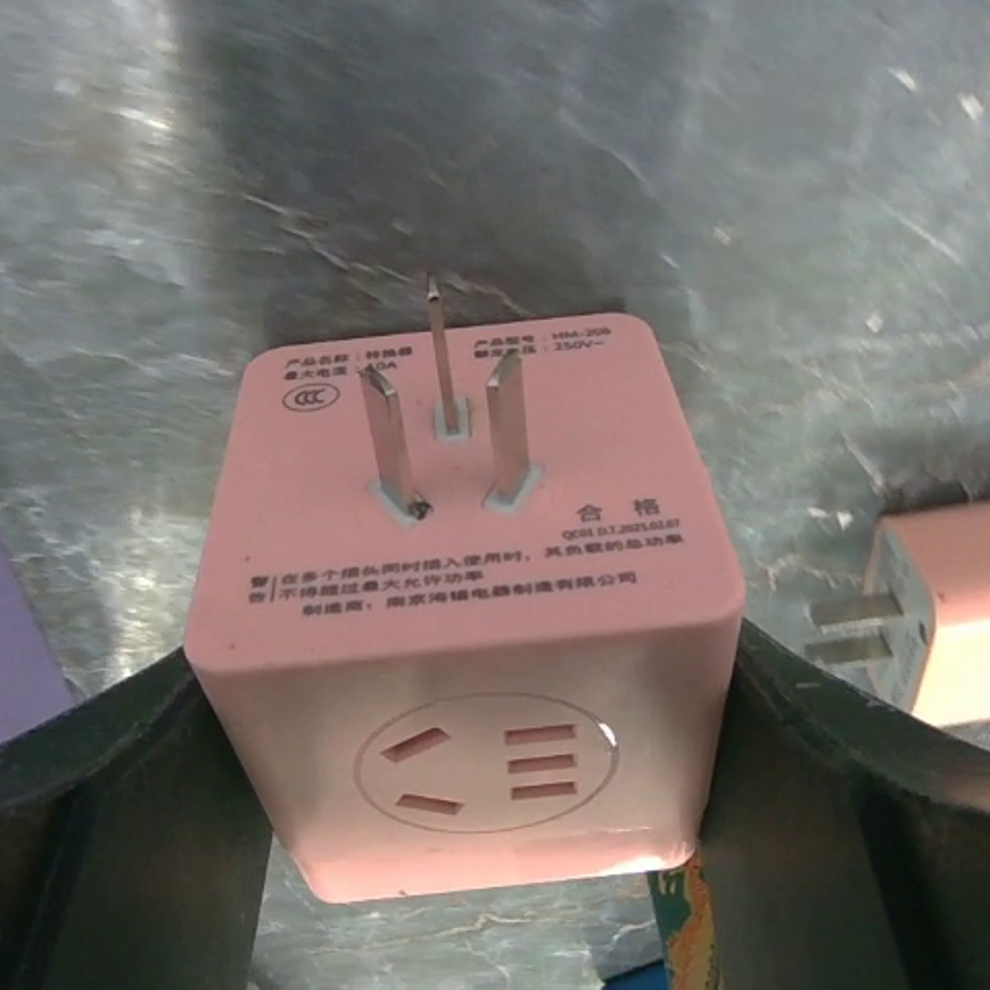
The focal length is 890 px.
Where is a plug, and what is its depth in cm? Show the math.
Location: (467, 599)
Edge pixels: (190, 613), (734, 558)
Size in pixels = √((734 - 190)² + (613 - 558)²) = 547 px
Physical size ≈ 6.0 cm
Depth = focal length × physical size / size in pixels = 890 × 6.0 / 547 = 9.8 cm
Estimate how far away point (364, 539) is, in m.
0.10
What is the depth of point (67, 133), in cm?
11.2
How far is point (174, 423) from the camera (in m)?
0.14
